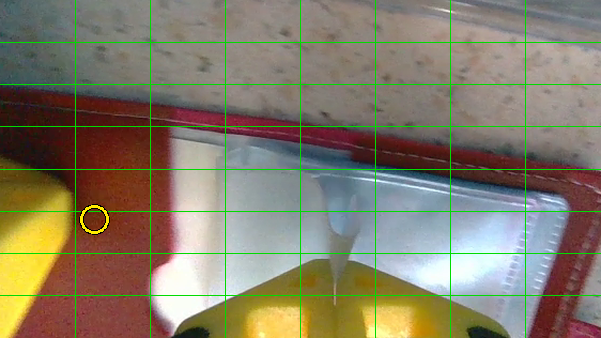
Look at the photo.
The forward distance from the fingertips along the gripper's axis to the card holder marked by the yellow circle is 1.8 cm.
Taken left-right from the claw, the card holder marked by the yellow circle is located 6.3 cm to the left.
